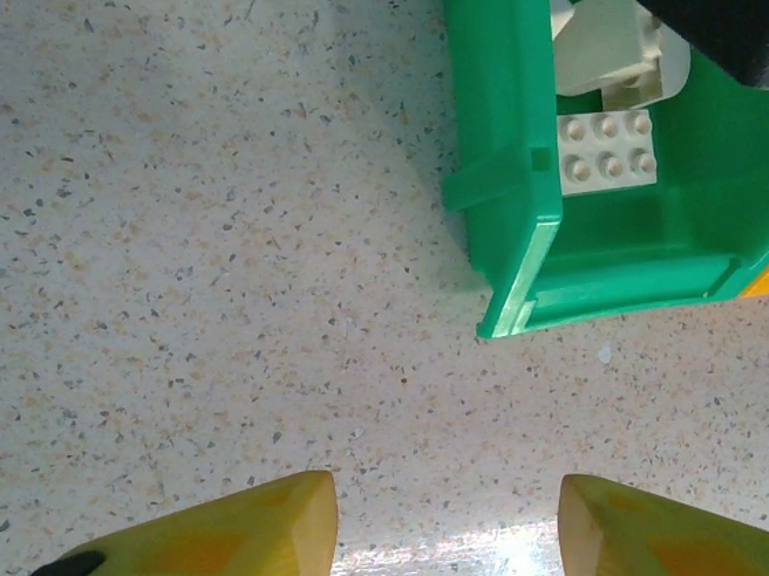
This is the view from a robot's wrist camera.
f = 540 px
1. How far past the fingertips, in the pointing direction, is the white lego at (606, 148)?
6.3 in.
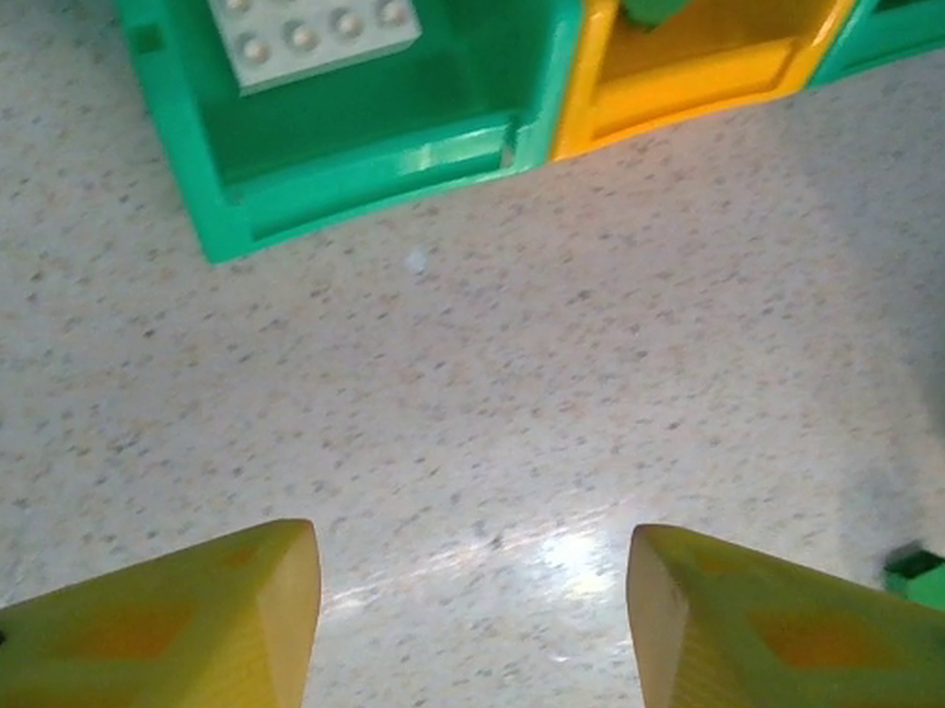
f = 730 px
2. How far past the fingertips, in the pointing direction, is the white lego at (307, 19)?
7.1 in.
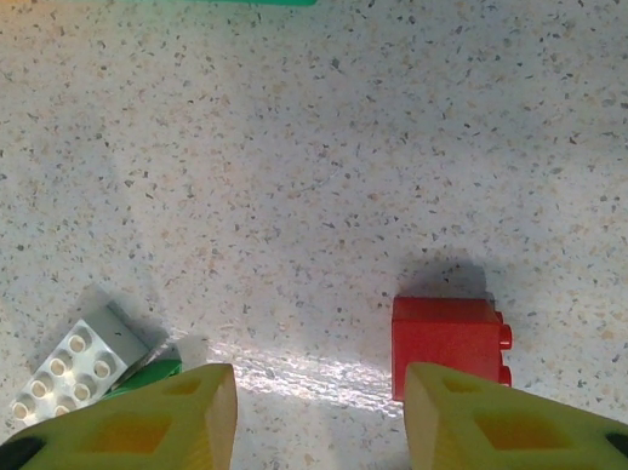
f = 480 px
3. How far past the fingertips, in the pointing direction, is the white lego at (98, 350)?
3.7 in.
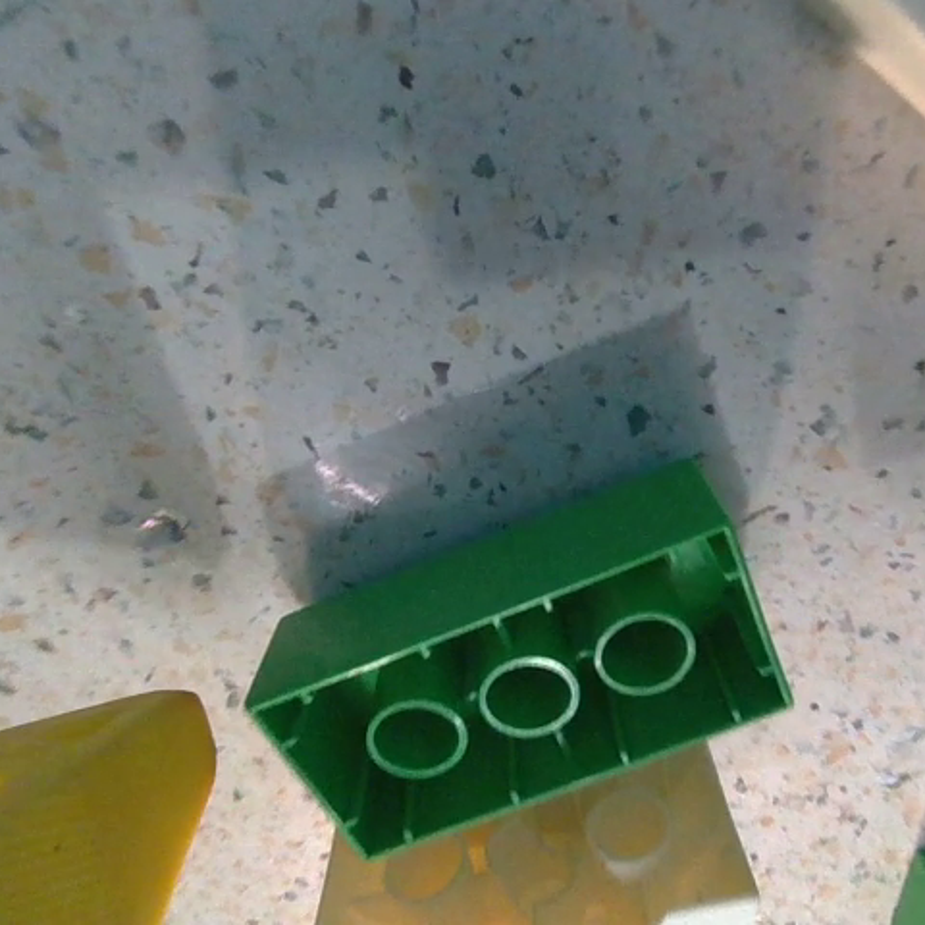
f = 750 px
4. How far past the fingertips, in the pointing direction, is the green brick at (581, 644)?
0.4 in.
